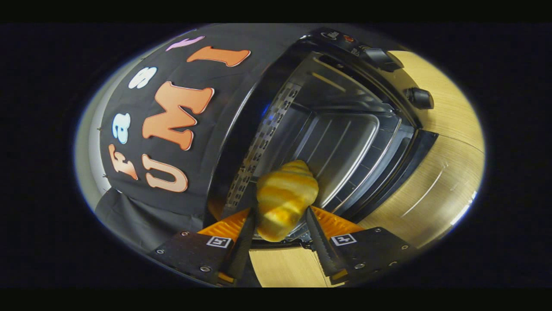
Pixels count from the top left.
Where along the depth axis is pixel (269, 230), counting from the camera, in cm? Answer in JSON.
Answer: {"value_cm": 13.1}
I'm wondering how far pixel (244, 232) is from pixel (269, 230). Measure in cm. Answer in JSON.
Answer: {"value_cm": 4.2}
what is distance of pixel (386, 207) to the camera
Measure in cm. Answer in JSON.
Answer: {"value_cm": 13.2}
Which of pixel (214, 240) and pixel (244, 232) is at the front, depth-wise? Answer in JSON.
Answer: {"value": "pixel (214, 240)"}
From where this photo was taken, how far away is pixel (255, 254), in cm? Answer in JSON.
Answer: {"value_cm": 39.1}
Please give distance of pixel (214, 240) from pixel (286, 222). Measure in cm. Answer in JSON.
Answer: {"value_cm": 7.7}
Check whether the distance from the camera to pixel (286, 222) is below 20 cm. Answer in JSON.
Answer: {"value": true}
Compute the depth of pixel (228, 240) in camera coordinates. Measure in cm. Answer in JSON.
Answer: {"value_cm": 7.5}
